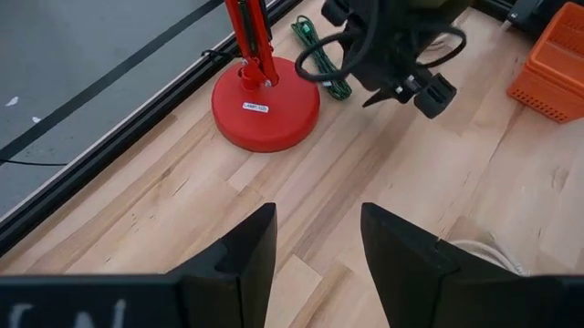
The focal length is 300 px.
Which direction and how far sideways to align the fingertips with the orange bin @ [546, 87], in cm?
Right: 32.5 cm
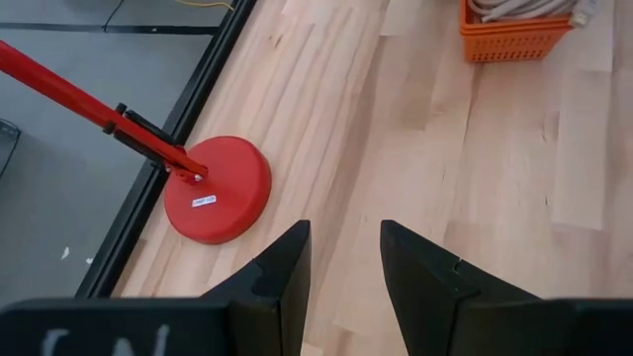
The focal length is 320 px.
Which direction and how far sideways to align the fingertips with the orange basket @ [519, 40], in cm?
Right: 21.3 cm
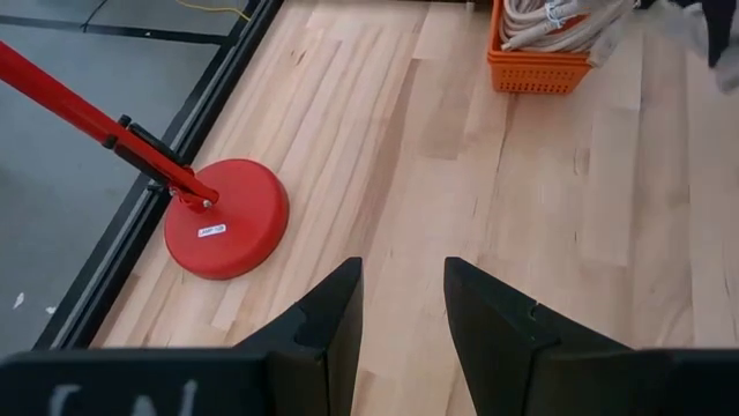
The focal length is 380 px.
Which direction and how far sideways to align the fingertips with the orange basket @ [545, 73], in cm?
Right: 18.0 cm
